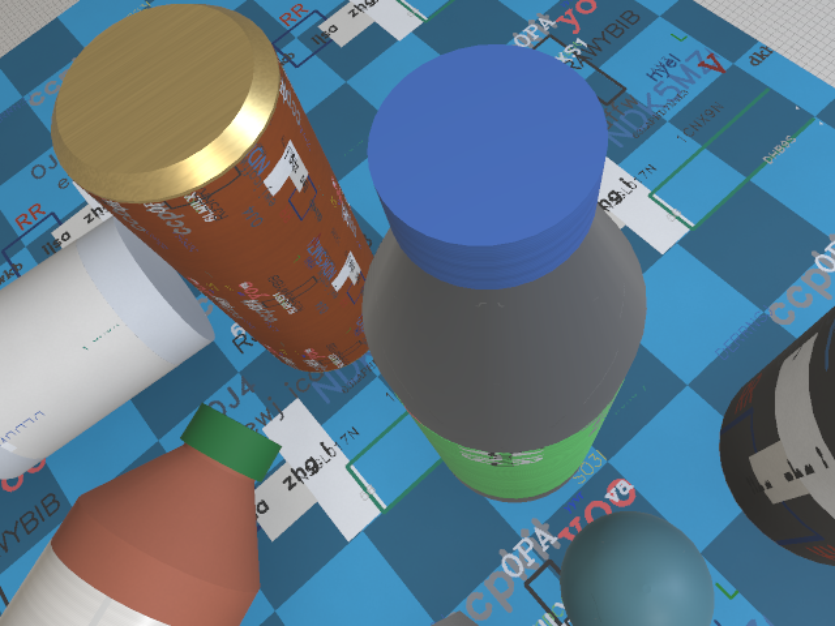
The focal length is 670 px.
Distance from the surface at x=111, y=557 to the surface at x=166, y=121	117 millimetres
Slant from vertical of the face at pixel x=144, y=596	61 degrees
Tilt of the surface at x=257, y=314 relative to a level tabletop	90 degrees
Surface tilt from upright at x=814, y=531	0 degrees
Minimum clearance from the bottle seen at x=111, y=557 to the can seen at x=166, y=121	27 millimetres
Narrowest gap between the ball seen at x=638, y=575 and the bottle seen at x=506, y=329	14 millimetres
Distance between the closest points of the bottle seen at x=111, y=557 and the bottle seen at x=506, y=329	48 millimetres
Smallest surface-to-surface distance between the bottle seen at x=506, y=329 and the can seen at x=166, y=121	31 millimetres
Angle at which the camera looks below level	67 degrees
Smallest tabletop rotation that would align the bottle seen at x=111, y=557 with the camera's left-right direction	62 degrees
